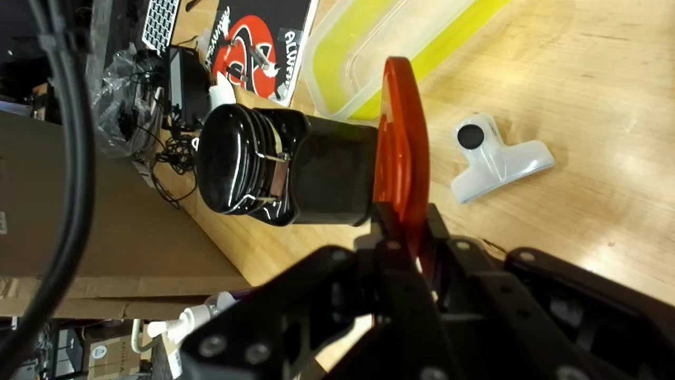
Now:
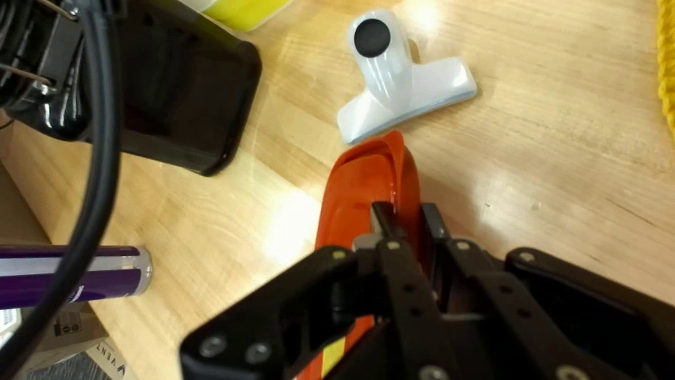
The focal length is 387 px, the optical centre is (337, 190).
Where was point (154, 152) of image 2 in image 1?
[326, 220]
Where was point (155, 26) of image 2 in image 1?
[322, 144]
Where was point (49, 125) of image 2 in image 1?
[269, 218]
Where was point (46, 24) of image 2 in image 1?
[272, 167]
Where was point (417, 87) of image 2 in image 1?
[509, 162]
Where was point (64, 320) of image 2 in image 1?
hidden
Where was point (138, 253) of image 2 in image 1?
hidden
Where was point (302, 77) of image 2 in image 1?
hidden
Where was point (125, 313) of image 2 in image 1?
hidden
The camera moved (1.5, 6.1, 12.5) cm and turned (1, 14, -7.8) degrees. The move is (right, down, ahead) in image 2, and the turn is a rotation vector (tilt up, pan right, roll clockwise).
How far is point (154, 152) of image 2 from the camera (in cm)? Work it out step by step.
Same point in image 1: (326, 220)
Lens distortion: small
With the camera's turn undone = (326, 220) rotated by (-1, -14, 7.8) degrees = (224, 220)
Disparity in x = 224 - 154 = 70 px
Pixels from centre = 224 - 337 = -113 px
Depth = (focal length * move right - pixels from centre * move ahead) / disparity = (387 * 1.5 - (-113) * 12.5) / 70 = (580.5 - (-1412.5)) / 70 = 1993 / 70 = 28.5 cm
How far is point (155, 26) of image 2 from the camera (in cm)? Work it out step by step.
Same point in image 1: (322, 144)
Lens distortion: small
With the camera's turn undone = (322, 144) rotated by (-1, -14, 7.8) degrees = (231, 141)
Disparity in y = 141 - 26 = 115 px
Pixels from centre = 141 - 190 = -49 px
Depth = (focal length * move down - pixels from centre * move ahead) / disparity = (387 * 6.1 - (-49) * 12.5) / 115 = (2360.7 - (-612.5)) / 115 = 2973.2 / 115 = 25.9 cm
